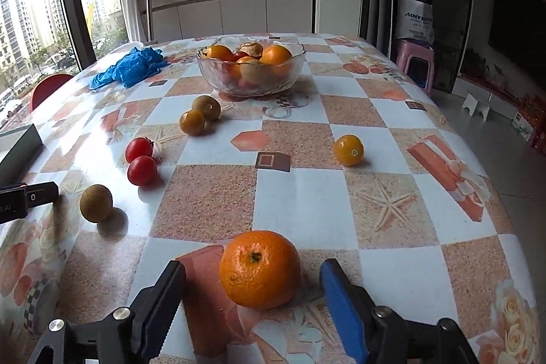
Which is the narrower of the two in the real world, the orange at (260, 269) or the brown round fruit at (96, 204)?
the brown round fruit

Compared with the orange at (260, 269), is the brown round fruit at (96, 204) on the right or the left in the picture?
left

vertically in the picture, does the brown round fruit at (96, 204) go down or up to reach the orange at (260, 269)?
down

